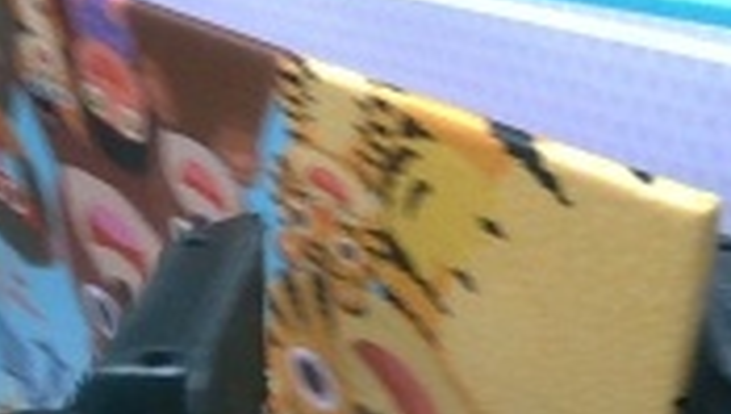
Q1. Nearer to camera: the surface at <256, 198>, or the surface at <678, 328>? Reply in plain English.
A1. Comparing the surface at <256, 198> with the surface at <678, 328>, the nearer to the camera is the surface at <678, 328>.

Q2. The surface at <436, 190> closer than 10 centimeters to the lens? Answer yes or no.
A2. Yes

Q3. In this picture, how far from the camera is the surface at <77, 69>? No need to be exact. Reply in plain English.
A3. The distance from the camera to the surface at <77, 69> is 13 centimeters.

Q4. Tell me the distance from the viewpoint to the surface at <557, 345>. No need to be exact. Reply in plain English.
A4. The surface at <557, 345> sits 8 centimeters from the camera.

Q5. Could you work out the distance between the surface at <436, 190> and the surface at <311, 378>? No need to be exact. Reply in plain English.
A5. Measured point to point, the surface at <436, 190> and the surface at <311, 378> are 4 centimeters apart.

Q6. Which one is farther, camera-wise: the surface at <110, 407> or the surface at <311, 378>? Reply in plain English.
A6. Looking at the surface at <110, 407> and the surface at <311, 378>, the one further back is the surface at <311, 378>.

